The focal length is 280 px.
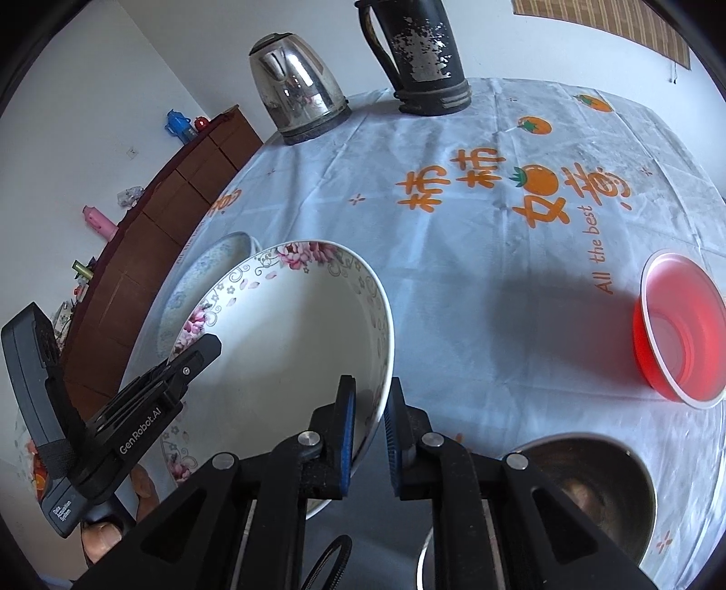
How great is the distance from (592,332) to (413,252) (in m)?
0.170

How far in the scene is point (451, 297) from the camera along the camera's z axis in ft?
0.700

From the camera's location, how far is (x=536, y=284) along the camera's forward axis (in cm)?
19.1

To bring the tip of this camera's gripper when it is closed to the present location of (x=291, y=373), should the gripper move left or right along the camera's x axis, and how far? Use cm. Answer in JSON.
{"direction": "left", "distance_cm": 4.4}

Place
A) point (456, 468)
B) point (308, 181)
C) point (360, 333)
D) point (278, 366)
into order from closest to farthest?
point (456, 468)
point (360, 333)
point (278, 366)
point (308, 181)

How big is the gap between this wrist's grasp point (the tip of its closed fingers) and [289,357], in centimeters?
5.8

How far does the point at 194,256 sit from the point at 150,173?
85.77 inches

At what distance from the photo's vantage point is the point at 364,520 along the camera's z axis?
0.156 meters

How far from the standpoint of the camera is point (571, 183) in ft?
0.717

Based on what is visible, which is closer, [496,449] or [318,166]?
[496,449]

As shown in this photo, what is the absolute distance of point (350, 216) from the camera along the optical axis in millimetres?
301

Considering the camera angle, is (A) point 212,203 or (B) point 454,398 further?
(A) point 212,203

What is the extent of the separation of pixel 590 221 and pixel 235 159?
244.7 cm

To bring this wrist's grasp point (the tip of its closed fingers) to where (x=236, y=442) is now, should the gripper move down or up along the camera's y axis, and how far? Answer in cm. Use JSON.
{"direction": "down", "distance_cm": 4.4}

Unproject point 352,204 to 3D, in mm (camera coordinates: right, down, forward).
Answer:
(-16, -128, 312)

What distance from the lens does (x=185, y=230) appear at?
1668 millimetres

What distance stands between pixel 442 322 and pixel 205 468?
18.3 cm

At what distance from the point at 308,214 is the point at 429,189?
15.2 cm

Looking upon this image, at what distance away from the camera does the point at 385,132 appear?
0.378 m

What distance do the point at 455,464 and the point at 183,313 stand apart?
36.5cm

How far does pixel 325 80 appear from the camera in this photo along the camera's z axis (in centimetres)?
40.1

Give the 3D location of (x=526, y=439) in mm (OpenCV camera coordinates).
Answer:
(105, 83, 147)

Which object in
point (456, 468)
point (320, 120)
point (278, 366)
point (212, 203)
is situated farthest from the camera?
point (212, 203)

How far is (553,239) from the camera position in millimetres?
202

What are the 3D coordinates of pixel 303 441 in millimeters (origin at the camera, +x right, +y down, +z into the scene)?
(-18, 37, 73)

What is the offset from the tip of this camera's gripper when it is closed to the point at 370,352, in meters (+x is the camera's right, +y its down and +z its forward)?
(0.001, -0.018, 0.002)
